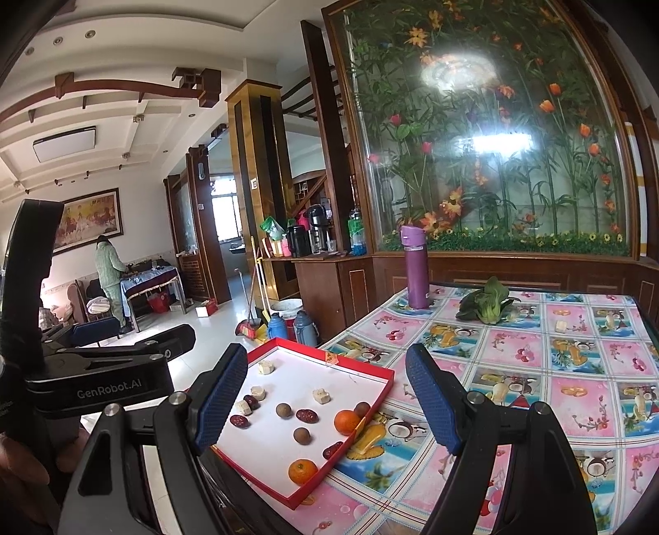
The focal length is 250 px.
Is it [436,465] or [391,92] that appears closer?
[436,465]

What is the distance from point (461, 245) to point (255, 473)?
1.484 meters

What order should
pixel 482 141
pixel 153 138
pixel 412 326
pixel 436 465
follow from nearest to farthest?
pixel 436 465
pixel 412 326
pixel 482 141
pixel 153 138

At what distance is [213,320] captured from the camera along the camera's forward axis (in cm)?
298.8

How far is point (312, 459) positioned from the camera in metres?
0.246

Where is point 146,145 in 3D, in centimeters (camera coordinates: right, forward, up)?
(-307.4, 307.9, 227.3)

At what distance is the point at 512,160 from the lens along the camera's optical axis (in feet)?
3.300

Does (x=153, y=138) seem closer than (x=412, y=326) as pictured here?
No

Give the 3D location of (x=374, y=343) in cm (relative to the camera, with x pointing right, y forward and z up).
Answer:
(10.2, 52.4, -14.0)

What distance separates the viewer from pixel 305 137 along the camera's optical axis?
468.8cm

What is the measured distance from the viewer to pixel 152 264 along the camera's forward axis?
3479mm

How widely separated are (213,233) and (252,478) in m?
3.846

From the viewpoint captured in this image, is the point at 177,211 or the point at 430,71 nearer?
the point at 430,71

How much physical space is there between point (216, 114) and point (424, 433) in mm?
3517

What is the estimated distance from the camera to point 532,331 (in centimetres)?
40.9

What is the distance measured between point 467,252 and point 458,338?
1.001 m

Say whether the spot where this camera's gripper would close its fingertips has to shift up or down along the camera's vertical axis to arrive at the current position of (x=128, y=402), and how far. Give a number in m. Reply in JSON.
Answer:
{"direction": "down", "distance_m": 0.020}

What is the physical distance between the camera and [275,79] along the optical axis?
6.763 ft

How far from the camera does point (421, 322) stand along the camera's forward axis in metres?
0.582

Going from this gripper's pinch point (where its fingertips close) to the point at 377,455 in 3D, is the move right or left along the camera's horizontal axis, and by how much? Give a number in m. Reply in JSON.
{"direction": "right", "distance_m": 0.060}

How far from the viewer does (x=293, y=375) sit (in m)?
0.426

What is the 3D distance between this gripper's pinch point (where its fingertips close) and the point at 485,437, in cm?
8.9

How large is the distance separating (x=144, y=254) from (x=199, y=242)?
5.474 ft

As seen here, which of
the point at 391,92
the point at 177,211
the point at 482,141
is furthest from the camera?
the point at 177,211

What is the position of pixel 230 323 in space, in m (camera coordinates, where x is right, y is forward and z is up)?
(-1.139, 2.828, -0.533)

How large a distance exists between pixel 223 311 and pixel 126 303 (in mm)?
1462

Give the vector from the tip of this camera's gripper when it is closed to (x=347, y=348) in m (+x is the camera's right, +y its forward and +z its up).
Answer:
(0.042, 0.379, -0.109)
